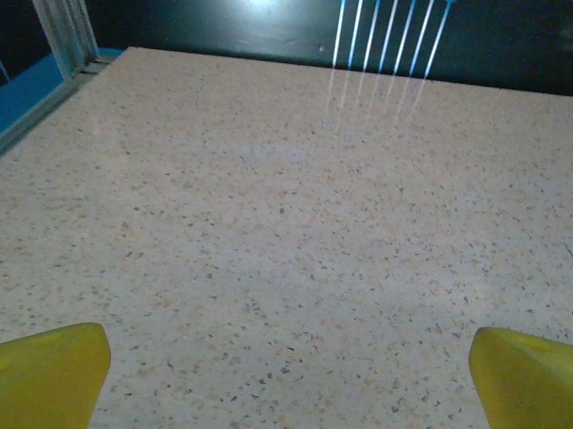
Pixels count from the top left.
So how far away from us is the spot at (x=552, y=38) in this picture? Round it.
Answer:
0.40 m
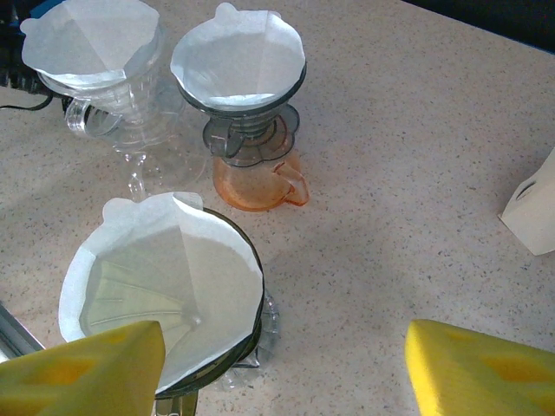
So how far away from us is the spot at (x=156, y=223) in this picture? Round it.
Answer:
0.20 m
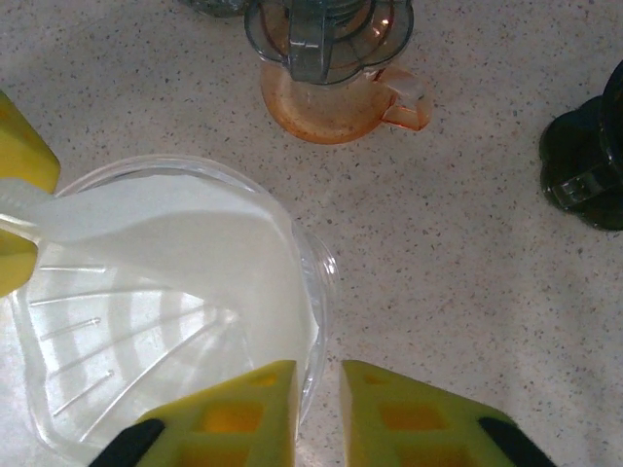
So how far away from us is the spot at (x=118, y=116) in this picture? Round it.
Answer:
0.31 m
